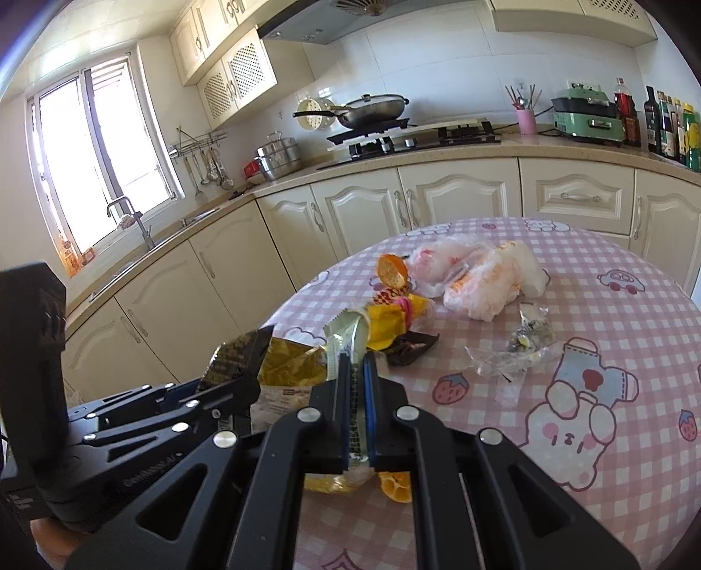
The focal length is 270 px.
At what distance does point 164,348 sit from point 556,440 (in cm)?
128.0

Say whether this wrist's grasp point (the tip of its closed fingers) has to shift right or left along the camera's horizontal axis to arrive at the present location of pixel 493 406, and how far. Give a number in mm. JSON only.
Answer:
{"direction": "right", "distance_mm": 101}

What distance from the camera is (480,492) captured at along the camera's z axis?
53mm

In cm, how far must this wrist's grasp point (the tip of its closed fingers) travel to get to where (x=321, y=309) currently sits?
21.3

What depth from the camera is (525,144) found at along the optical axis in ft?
1.924

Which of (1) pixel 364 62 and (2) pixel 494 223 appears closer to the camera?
(2) pixel 494 223

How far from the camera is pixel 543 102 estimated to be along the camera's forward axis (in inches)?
28.50

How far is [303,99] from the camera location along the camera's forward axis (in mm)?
1355

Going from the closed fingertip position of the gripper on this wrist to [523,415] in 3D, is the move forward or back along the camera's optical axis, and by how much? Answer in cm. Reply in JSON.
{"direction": "forward", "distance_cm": 1.9}

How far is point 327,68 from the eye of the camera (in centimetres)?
116.0

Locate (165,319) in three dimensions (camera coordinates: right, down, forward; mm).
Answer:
(-808, 112, 959)

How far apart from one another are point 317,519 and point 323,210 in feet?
3.655

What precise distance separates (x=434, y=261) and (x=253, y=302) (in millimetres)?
1257

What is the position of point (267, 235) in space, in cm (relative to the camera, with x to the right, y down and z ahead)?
(-46.2, -31.6, 139.3)

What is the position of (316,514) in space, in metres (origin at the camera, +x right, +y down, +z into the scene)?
(-0.024, 0.146, 0.133)

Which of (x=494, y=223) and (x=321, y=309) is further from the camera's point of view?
(x=494, y=223)

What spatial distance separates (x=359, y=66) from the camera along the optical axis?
1083 millimetres

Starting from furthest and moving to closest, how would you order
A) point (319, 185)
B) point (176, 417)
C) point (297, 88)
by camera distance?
1. point (297, 88)
2. point (319, 185)
3. point (176, 417)

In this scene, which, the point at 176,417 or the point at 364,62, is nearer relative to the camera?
the point at 176,417

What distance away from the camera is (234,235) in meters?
1.219

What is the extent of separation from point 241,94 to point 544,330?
1.791 metres

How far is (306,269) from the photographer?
1.428 metres

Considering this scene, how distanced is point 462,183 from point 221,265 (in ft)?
3.549

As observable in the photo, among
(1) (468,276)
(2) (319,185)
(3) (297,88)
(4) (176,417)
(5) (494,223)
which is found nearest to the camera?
(4) (176,417)

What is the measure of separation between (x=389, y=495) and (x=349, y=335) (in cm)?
10.1

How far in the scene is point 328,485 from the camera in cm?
12.1

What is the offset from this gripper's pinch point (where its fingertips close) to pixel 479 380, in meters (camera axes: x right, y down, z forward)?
(0.098, 0.032, 0.059)
